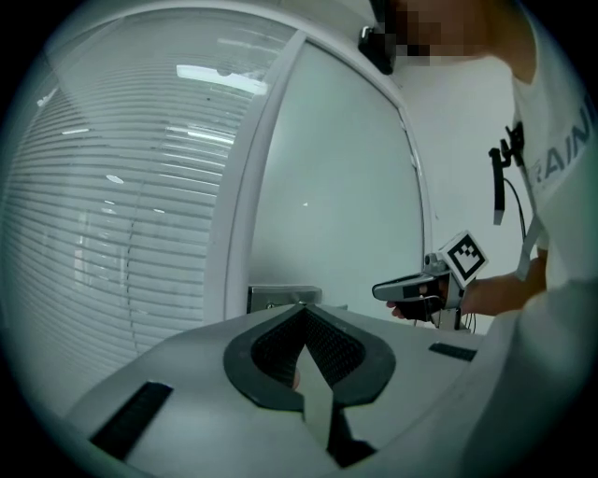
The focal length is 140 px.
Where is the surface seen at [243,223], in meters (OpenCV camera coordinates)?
(-0.101, -0.024, 0.239)

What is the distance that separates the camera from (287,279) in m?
0.306

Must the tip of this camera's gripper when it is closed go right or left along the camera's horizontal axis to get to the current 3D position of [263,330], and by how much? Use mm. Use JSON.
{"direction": "left", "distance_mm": 28}

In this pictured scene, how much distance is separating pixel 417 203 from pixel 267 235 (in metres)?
0.829

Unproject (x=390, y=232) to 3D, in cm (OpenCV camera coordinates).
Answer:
(34.8, -1.7, 49.7)

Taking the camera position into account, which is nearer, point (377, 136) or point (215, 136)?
point (215, 136)

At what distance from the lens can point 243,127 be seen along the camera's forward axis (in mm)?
244

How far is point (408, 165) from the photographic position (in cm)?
65.4

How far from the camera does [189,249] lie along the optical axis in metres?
0.203

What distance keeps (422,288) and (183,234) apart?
1.322 ft

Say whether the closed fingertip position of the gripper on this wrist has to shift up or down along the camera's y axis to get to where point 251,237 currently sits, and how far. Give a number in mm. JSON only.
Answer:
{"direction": "up", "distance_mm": 53}

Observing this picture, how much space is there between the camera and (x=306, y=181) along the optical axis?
0.338 m

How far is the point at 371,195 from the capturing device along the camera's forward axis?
1.490 feet

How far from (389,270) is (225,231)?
1.821 feet

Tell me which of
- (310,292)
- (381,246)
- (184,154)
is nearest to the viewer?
(184,154)

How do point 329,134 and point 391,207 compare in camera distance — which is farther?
point 391,207

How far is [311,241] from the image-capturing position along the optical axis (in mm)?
338

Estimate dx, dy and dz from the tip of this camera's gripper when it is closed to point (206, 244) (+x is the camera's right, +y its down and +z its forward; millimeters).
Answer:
(-170, -42, 105)

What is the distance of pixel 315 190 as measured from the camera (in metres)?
0.349

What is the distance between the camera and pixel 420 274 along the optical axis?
0.210 metres

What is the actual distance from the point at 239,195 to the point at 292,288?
22.1 cm

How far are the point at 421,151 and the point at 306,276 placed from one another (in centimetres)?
116.4

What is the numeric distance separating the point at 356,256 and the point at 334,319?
14.07 inches

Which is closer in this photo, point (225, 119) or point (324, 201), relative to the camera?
point (225, 119)

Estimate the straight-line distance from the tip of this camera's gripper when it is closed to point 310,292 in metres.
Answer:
0.223

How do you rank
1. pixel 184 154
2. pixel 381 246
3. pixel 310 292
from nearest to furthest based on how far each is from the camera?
1. pixel 184 154
2. pixel 310 292
3. pixel 381 246

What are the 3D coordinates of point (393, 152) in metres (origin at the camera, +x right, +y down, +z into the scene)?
(0.474, -0.432, 0.579)
